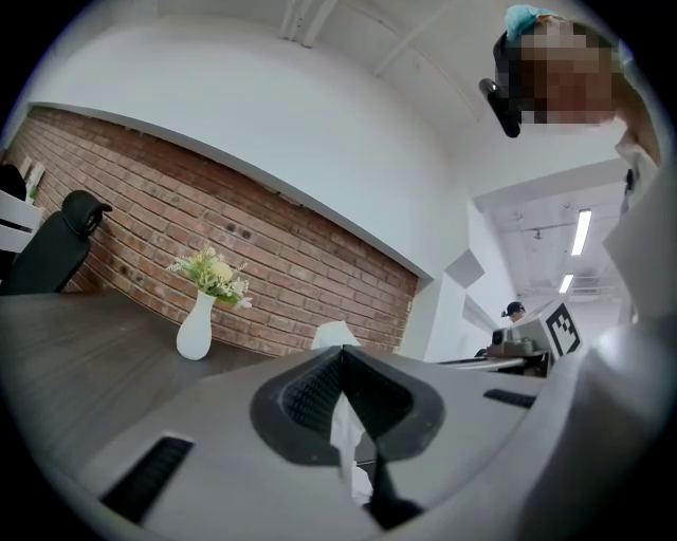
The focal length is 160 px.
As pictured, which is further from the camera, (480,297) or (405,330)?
(480,297)

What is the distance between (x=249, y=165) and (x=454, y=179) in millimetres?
1609

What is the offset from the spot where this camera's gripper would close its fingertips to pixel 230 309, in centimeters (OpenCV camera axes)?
(-44.6, 10.0, 44.6)

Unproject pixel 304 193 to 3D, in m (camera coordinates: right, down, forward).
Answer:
(-0.144, -0.313, 0.601)

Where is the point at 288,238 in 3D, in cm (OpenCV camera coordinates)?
(-23.0, -14.6, 68.6)

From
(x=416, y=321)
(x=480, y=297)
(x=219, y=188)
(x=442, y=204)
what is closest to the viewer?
(x=219, y=188)

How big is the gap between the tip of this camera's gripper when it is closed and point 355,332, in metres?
0.773

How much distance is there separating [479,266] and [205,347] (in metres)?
1.539

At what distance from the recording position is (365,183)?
738mm

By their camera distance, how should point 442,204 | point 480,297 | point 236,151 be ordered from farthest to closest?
point 480,297 → point 442,204 → point 236,151

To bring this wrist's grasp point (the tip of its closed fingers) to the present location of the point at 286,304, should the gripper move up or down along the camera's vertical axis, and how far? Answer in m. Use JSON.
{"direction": "down", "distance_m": 0.095}

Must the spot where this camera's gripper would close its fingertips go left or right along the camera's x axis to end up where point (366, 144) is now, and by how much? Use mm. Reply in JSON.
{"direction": "right", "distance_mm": 146}

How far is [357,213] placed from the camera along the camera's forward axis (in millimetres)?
703

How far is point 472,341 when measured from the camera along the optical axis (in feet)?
5.510

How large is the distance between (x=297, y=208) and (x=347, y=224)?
0.247 metres

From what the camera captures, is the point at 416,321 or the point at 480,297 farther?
the point at 480,297

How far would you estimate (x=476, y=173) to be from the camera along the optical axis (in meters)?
0.980

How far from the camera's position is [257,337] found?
598 mm

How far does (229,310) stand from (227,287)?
0.248 metres

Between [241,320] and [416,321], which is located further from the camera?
[416,321]

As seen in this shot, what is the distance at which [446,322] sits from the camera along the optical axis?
0.924 metres

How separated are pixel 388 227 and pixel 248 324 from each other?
801 millimetres

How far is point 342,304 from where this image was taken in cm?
79.4

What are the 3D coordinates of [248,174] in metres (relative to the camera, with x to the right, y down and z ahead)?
(-0.388, -0.409, 0.562)

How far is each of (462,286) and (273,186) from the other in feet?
4.617

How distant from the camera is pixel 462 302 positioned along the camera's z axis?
1048mm

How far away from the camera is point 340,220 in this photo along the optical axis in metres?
0.714
